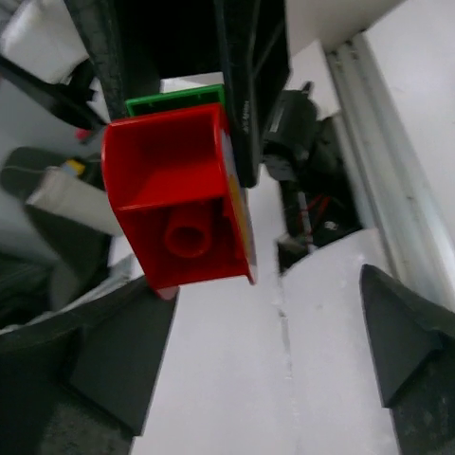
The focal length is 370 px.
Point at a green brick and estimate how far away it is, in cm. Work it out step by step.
Pixel: (212, 94)
Edges: (126, 106), (224, 94)
Size in pixels = √((224 − 126)² + (106 − 94)²) = 99 px
True size ≈ 3.2 cm
Distance = focal length × true size ÷ size in pixels = 370 × 3.2 ÷ 99 = 12.0 cm
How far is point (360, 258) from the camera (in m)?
0.43
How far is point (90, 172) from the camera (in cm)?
246.4
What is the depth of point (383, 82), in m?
0.52
